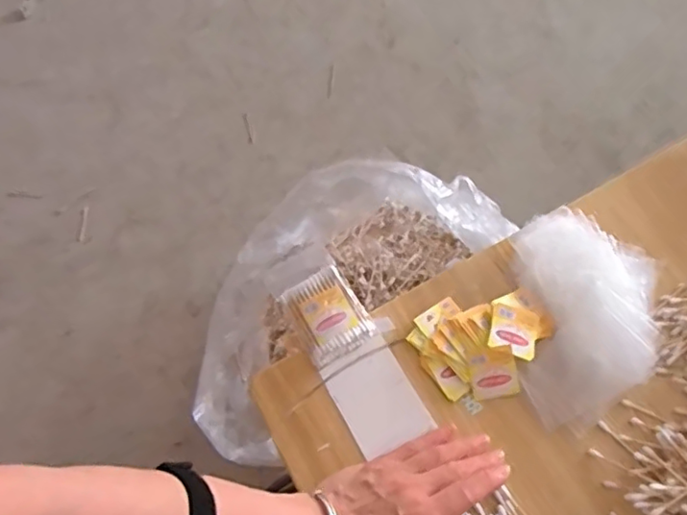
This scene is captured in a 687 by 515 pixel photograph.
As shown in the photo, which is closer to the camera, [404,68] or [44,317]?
[44,317]

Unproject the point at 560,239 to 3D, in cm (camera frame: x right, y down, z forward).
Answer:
(18.8, -1.5, 51.0)

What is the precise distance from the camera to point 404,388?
49.8 centimetres

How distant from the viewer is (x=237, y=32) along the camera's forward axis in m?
1.34

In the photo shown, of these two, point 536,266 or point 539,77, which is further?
point 539,77

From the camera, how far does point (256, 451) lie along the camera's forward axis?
83.2 centimetres

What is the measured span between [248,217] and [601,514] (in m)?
0.82

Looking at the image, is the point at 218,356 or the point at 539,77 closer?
the point at 218,356

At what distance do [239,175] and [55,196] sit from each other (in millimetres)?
367

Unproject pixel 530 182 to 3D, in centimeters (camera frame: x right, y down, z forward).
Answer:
(36.3, -14.6, 114.4)

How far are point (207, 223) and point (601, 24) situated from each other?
0.96m

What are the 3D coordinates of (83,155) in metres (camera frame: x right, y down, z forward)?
(-0.540, -0.213, 1.285)

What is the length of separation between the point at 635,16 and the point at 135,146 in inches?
43.73

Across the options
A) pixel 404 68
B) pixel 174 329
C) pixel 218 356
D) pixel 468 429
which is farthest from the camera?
pixel 404 68

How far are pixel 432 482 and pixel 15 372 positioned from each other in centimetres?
95.2

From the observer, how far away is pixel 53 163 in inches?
51.00

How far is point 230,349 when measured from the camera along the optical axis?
0.91m

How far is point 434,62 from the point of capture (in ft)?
4.19

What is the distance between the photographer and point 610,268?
49.2cm

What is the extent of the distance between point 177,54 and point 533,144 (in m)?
0.80

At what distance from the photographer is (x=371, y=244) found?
944 mm

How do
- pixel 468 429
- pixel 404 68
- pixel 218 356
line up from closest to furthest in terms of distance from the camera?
pixel 468 429, pixel 218 356, pixel 404 68

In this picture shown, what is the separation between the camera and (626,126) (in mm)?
1160
